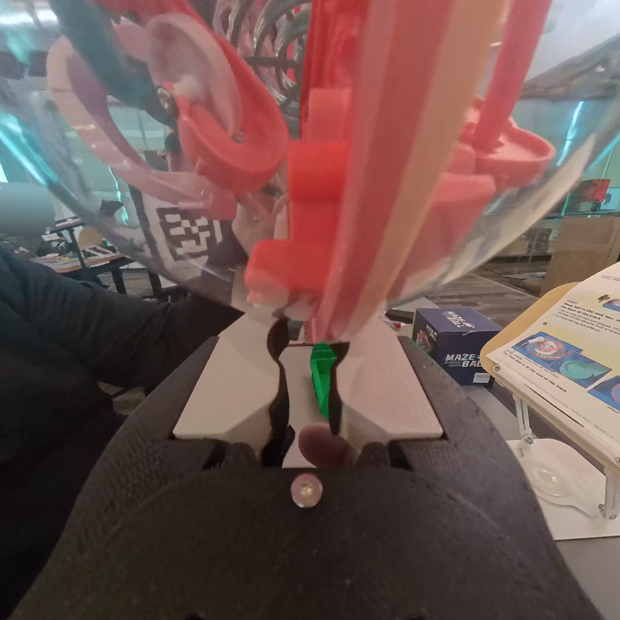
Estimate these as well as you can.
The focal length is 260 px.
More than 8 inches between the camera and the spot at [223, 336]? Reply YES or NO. NO.
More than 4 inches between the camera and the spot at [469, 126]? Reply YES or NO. NO.
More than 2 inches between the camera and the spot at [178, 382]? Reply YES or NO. YES.
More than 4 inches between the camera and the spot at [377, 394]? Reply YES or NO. NO.
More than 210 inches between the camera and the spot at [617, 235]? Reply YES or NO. NO.
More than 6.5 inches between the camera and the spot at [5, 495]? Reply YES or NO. YES.
